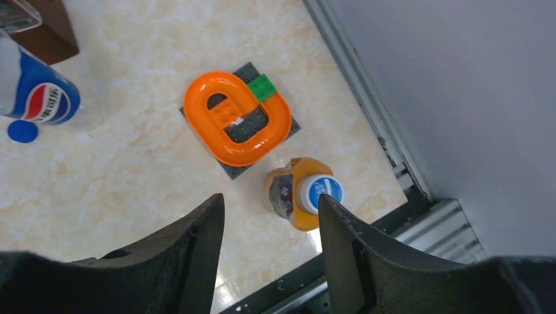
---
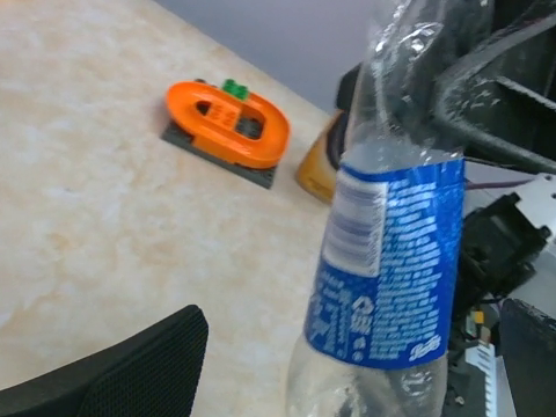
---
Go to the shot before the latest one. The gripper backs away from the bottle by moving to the right.
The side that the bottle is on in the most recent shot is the right.
